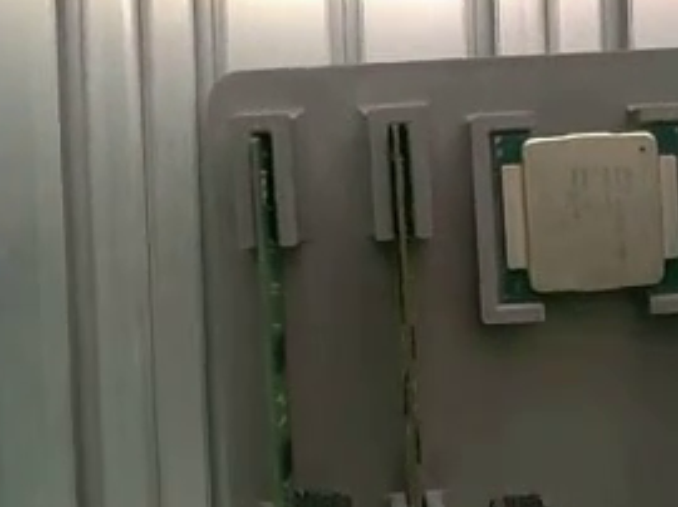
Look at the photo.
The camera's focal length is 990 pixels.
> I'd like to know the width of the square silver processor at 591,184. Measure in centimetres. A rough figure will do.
about 4 cm
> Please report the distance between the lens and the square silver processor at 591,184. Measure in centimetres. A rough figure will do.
about 27 cm
